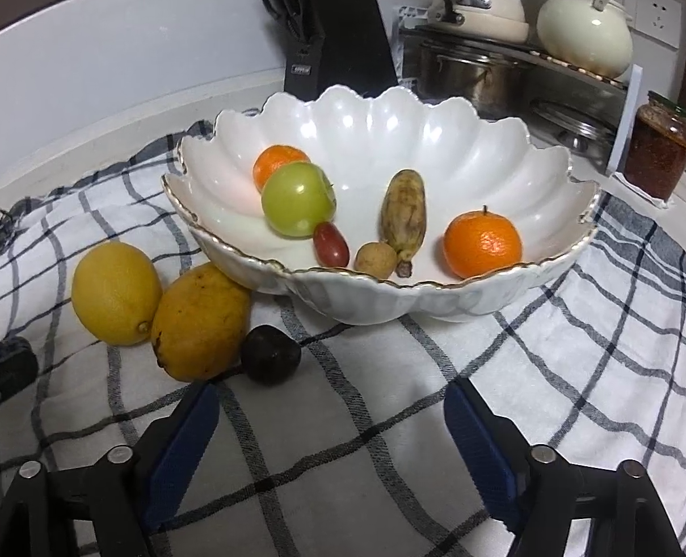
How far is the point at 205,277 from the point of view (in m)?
0.170

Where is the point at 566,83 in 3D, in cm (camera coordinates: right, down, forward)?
(41.4, -36.0, 47.3)

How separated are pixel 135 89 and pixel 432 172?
0.398 metres

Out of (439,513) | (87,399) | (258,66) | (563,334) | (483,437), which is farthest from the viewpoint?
(258,66)

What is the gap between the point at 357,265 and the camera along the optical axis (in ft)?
0.637

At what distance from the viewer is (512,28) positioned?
1.282 feet

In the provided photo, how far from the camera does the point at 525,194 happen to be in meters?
0.246

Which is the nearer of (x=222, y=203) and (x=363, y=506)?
(x=363, y=506)

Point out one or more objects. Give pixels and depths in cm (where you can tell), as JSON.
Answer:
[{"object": "bowl", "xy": [383, 125], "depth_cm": 31.7}, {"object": "green apple", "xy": [299, 199], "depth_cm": 20.5}, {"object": "kettle", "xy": [584, 31]}, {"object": "jar", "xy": [661, 153]}]

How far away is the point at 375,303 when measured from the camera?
129mm

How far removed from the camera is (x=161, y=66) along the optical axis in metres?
0.366

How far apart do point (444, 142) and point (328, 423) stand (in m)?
0.271

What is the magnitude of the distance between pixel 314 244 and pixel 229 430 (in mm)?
127

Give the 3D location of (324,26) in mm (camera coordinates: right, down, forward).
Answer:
(-20, -317, 357)

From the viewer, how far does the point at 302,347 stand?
17.7 centimetres

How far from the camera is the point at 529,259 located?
195mm

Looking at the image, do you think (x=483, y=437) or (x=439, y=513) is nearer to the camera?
(x=483, y=437)

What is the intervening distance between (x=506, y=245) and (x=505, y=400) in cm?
8.1
